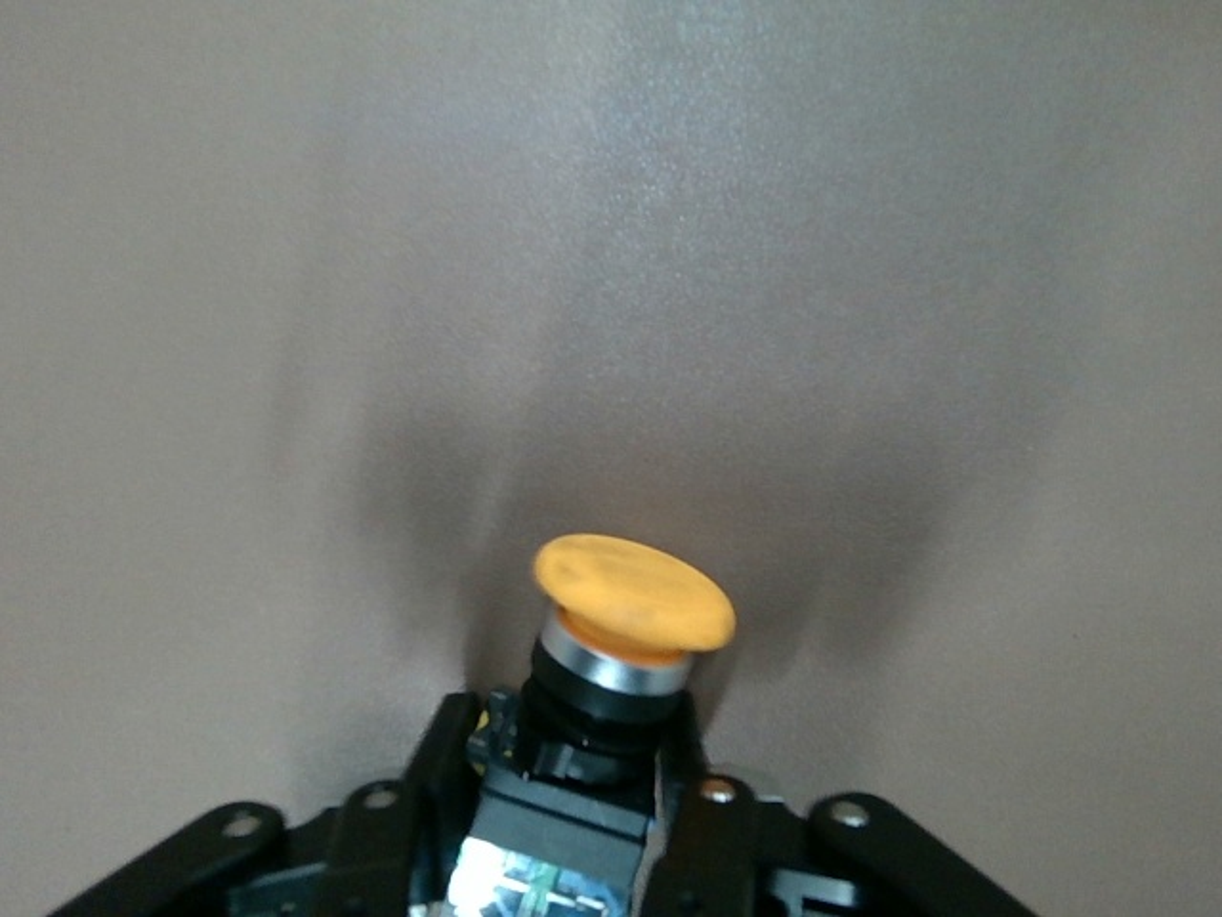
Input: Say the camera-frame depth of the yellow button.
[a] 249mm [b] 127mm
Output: [b]
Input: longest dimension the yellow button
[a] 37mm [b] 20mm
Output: [a]
